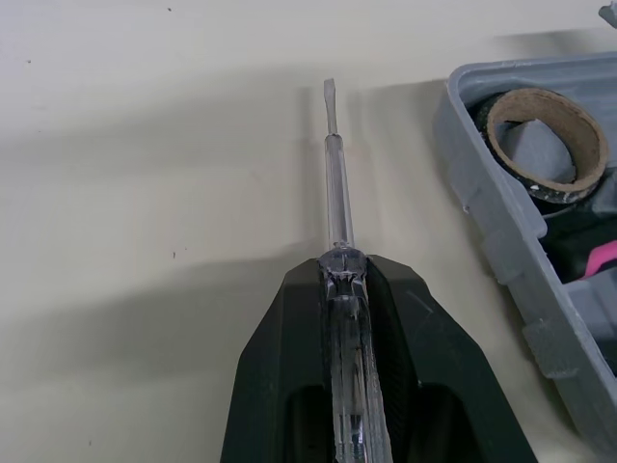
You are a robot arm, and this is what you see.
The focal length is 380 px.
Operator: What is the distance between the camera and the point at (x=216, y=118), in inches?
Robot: Approx. 4.9 in.
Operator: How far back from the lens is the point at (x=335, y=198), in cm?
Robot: Approx. 11.0 cm.
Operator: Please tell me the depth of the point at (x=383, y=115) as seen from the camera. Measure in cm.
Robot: Approx. 12.9 cm.
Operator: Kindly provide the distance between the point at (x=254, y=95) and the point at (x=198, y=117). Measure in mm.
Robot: Approx. 21 mm.
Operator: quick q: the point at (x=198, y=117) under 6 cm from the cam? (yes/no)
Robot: No.
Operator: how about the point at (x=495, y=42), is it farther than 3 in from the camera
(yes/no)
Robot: Yes.
